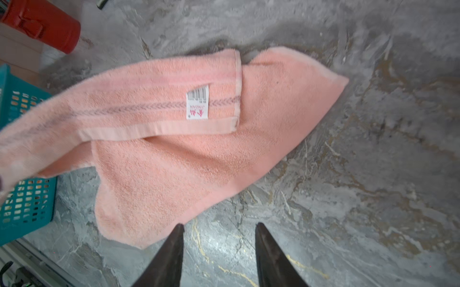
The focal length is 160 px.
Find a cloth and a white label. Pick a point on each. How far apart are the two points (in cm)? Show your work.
Cloth: pixel (171, 163), depth ≈ 19.2 cm
White label: pixel (198, 95), depth ≈ 18.9 cm
Offset in the image plane ≈ 8.3 cm
Depth offset = 19.2 - 18.9 = 0.3 cm
Distance = √(offset in the image plane² + depth offset²) = √(8.3² + 0.3²) = 8.3 cm
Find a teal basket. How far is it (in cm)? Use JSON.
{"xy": [37, 196], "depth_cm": 34.9}
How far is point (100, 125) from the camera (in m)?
0.199
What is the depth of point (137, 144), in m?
0.200
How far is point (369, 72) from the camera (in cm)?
15.4
